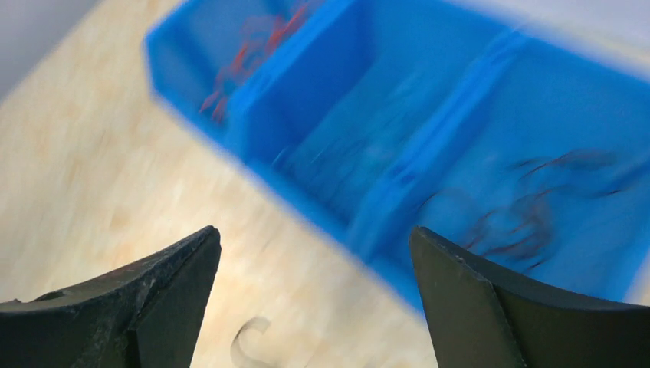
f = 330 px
z offset point column 237, row 204 from point column 197, row 259 = 10.2 inches
z offset point column 560, row 90 from point column 471, row 271 = 7.6 inches
z offset point column 73, row 248 from point column 321, row 19 = 3.2 inches
point column 136, row 284 z distance from camera = 3.2 inches
